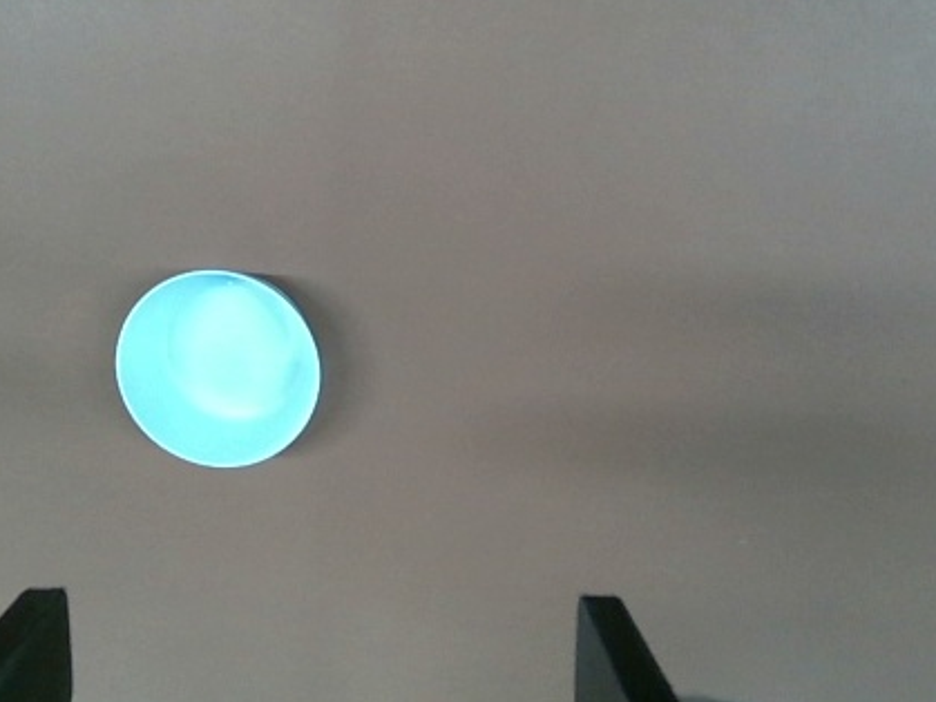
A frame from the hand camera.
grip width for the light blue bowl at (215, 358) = 12.0 centimeters
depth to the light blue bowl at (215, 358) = 53.8 centimeters
